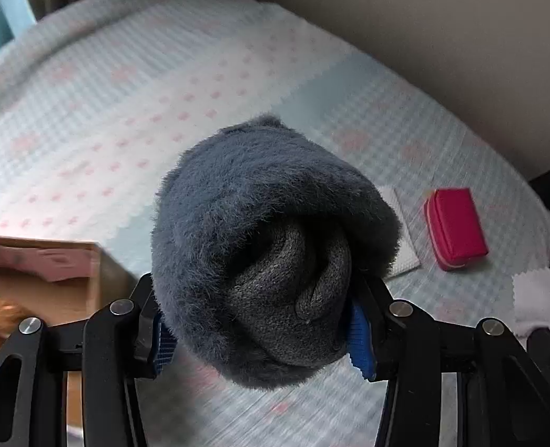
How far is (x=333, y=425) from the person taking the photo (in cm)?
30.0

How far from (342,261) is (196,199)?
42 millimetres

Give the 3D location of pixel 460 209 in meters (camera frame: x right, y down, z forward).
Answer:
(0.242, -0.009, 0.375)

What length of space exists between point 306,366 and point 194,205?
0.194ft

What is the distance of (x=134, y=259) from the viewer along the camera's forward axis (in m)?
0.354

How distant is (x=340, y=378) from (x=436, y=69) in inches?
24.64

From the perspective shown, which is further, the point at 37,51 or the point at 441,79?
the point at 441,79

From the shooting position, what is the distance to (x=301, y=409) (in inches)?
12.05

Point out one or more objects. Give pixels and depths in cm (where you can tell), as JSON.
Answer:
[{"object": "white textured cloth", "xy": [402, 243]}, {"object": "open cardboard box", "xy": [48, 290], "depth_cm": 31.6}]

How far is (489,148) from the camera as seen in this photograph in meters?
0.494

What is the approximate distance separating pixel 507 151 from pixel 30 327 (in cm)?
81.6

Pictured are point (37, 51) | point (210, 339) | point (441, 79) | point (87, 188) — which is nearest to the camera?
point (210, 339)

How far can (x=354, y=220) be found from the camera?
0.305ft

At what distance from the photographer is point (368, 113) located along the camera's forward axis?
1.568 feet

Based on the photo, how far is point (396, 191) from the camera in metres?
0.422

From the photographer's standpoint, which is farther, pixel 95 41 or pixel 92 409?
pixel 95 41

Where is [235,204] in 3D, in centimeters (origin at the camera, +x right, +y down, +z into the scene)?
(-0.9, -0.4, 7.8)

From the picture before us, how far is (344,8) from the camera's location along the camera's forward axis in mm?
615
